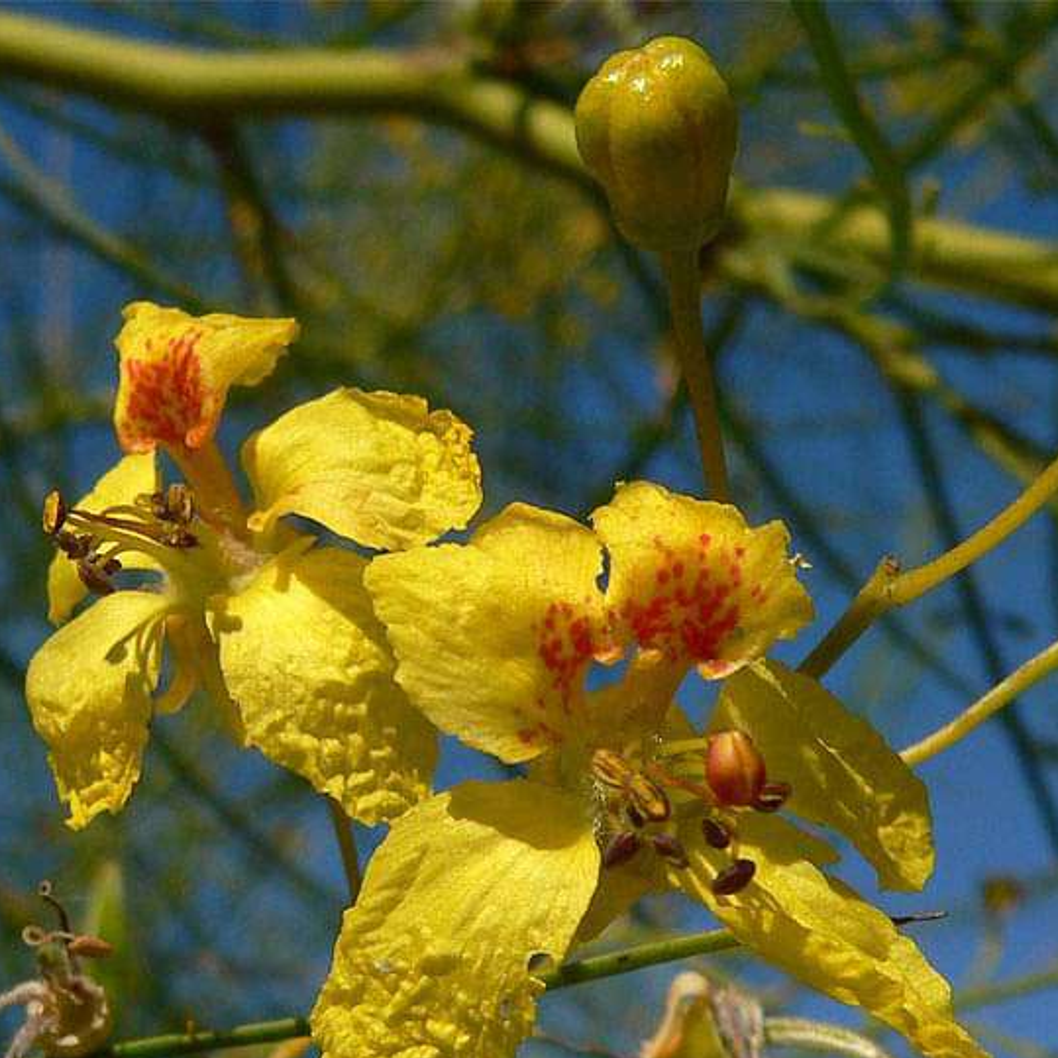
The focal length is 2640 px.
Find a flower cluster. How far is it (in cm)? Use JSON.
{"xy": [483, 680], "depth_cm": 9.0}
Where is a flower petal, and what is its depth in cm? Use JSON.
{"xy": [454, 941], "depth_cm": 8.5}
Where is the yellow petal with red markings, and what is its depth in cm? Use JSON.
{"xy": [497, 629], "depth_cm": 9.0}
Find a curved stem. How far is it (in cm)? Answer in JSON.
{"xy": [697, 366], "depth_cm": 8.7}
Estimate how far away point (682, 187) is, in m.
0.090
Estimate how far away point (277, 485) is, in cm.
10.0
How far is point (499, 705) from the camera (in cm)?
9.0
